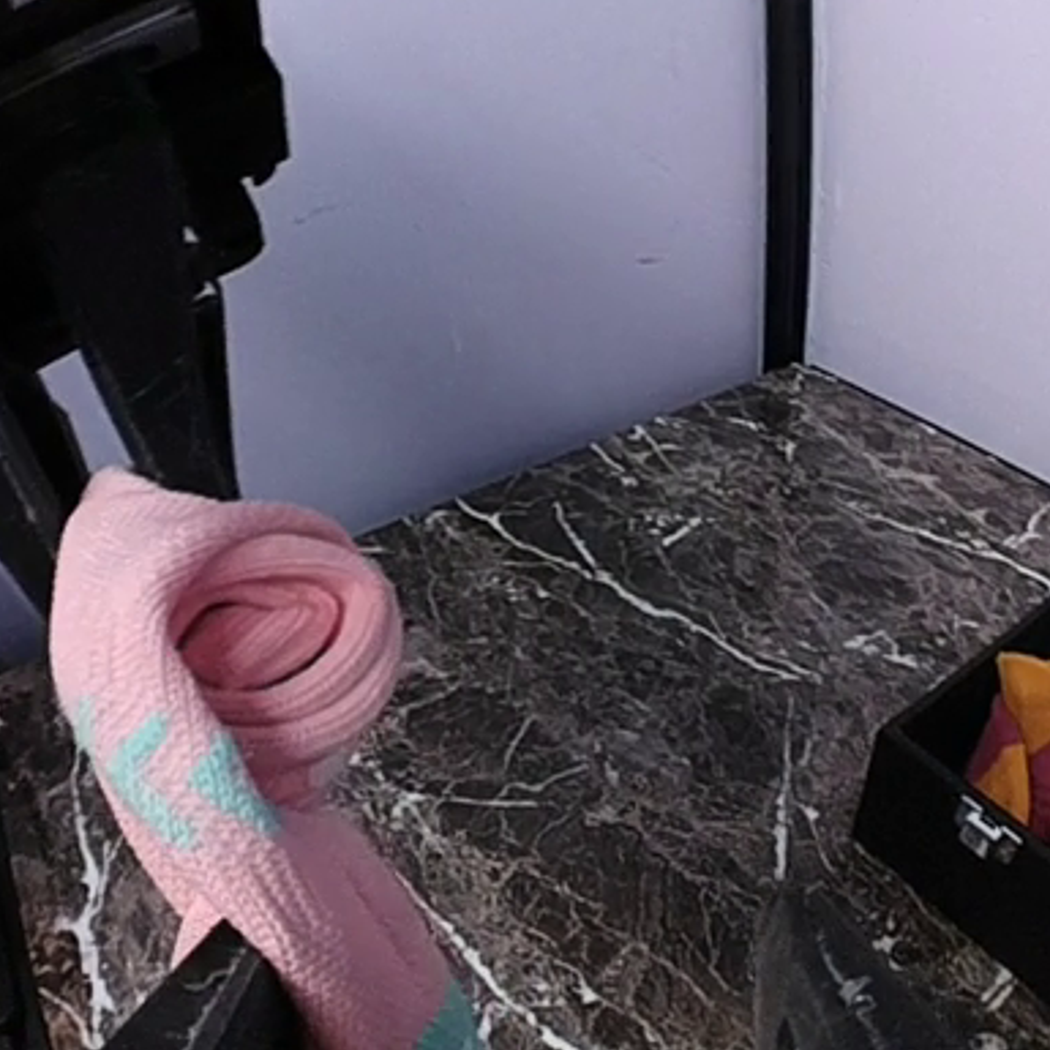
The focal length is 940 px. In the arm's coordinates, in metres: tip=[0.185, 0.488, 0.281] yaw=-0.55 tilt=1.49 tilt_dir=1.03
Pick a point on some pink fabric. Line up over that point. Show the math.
Pink fabric: pixel (222, 631)
Going straight down, the gripper lands: below the picture
Gap right in the picture: about -0.032 m
Gap up in the picture: about 0.019 m
Picture right, in the arm's axes = (cos(yaw), sin(yaw)) = (cos(-0.55), sin(-0.55)) = (0.853, -0.523)
Picture up, in the arm's axes = (-sin(yaw), cos(yaw)) = (0.523, 0.853)
Move = gap right * picture right + gap up * picture up = -0.032 * (0.853, -0.523) + 0.019 * (0.523, 0.853) = (-0.017, 0.033) m
Goal = tip + move = (0.185, 0.488) + (-0.017, 0.033) = (0.168, 0.521) m
Distance to move = sqrt((-0.017)^2 + 0.033^2) = 0.037 m
Lined up to begin with (within 0.02 m)? 0.037 >= 0.02, so no
